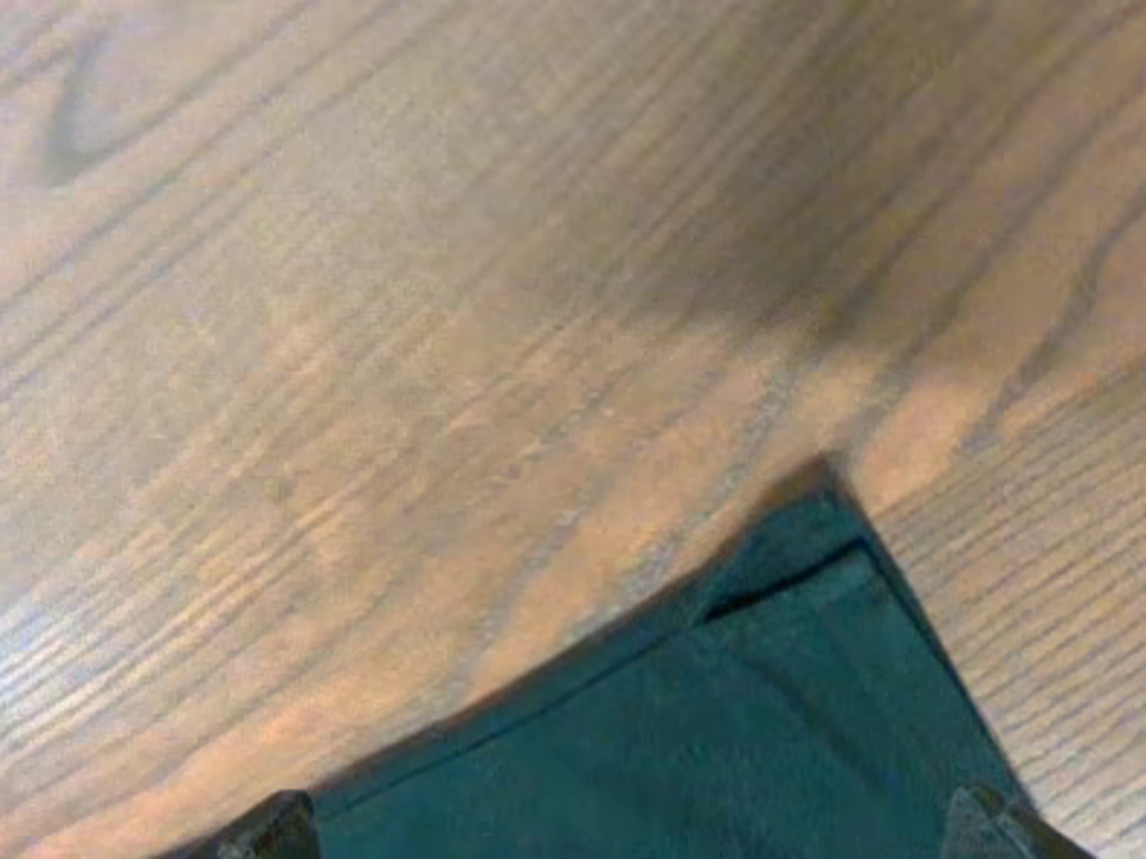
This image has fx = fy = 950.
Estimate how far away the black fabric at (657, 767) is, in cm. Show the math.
Physical size ≈ 17.0 cm
Opposite edges: (367, 767), (1005, 767)
Size in the image = 1005 - 367 = 638 px
Depth = focal length · physical size / size in the image = 950 · 17.0 / 638 = 25.3 cm
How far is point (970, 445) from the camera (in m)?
0.219
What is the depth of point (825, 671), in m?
0.226
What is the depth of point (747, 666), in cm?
23.2
